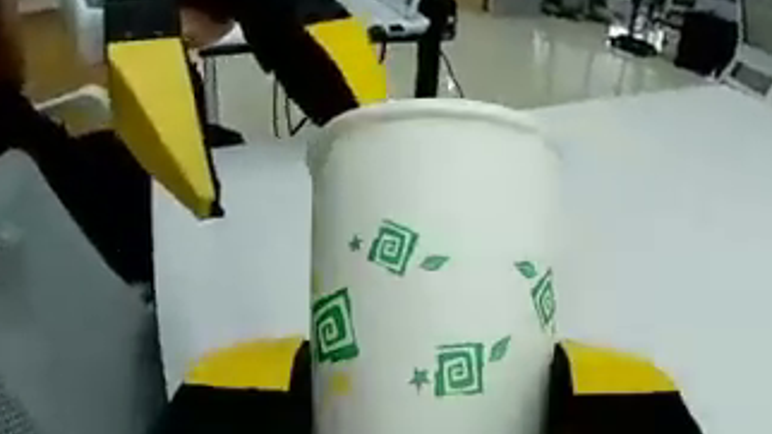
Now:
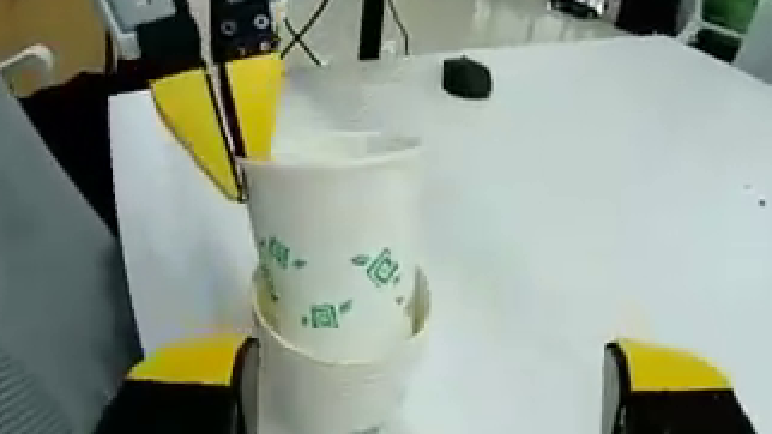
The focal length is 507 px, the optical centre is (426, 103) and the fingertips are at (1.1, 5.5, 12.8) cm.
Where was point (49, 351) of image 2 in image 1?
[77, 424]
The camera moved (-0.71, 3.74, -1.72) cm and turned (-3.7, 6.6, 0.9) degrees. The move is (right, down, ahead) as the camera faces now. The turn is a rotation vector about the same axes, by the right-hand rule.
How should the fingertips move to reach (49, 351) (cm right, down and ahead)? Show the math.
In image 1: (77, 424)
Lens distortion: too large to triangulate
Depth by eye ≈ 19.1 cm
Right of the camera ≈ -20.3 cm
Down from the camera ≈ 13.3 cm
Offset = (right, down, depth) − fingertips = (-20.3, 13.3, 19.1) − (1.1, 5.5, 12.8) = (-21.4, 7.8, 6.3) cm
Between the fingers? no
